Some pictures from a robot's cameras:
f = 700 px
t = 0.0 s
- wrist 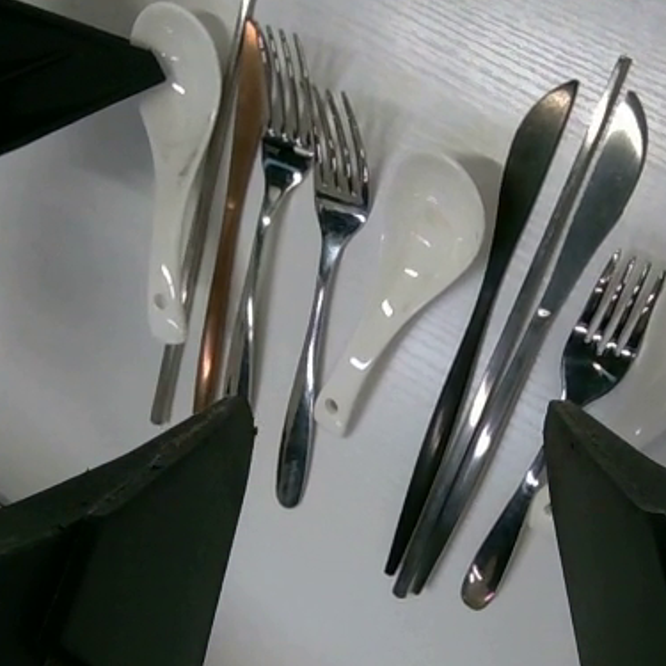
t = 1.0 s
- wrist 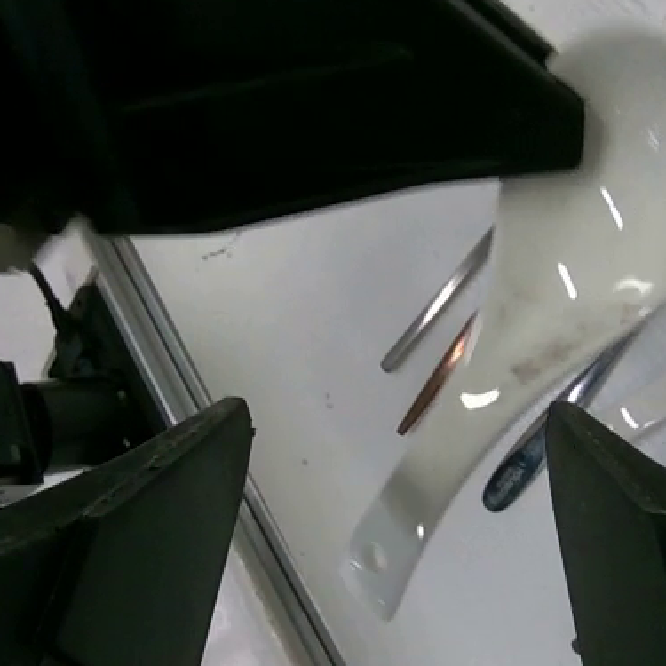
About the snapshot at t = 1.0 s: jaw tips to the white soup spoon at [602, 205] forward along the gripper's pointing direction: 1.6 centimetres
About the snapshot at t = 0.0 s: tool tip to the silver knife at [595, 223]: 11.9 centimetres
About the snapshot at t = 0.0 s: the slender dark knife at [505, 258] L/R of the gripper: Right
